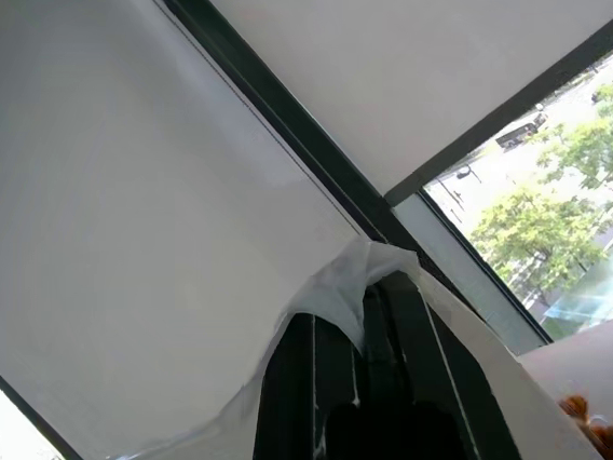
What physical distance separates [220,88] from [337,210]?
30.4 centimetres

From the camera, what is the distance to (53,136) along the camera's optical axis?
0.84 meters

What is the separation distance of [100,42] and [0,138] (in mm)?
297

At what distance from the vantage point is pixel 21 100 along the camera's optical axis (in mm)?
842

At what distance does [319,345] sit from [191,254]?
80.9 centimetres

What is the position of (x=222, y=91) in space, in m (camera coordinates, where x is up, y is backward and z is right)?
(0.250, -0.764, -0.150)

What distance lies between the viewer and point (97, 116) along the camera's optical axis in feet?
2.70

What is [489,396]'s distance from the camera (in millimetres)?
65

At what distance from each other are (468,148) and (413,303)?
57.1cm

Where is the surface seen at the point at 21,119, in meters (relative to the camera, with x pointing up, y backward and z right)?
(0.223, -0.848, -0.575)

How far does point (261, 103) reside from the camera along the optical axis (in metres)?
0.72

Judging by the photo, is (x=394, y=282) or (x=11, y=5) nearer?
(x=394, y=282)

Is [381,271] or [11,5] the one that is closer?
[381,271]

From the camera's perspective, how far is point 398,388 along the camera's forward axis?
6.7 centimetres

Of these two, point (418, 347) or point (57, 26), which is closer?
point (418, 347)

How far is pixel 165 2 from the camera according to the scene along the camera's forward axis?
743mm

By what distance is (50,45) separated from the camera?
0.82 m

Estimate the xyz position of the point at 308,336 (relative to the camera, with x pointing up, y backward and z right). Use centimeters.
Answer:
(-1.8, -7.1, 0.0)

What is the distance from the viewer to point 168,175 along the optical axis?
81.8 cm
